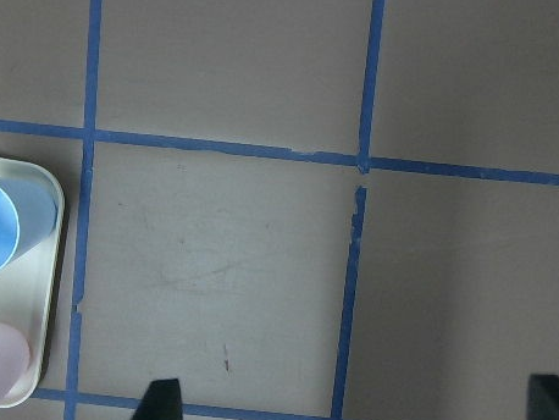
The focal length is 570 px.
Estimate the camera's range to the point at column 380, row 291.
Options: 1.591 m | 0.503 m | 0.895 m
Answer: 0.503 m
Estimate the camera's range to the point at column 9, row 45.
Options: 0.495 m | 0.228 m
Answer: 0.495 m
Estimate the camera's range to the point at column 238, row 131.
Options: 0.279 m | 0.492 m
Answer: 0.492 m
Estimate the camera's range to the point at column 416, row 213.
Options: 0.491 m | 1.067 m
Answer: 0.491 m
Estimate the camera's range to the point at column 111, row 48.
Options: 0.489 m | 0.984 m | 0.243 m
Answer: 0.489 m
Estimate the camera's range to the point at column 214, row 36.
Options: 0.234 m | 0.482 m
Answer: 0.482 m
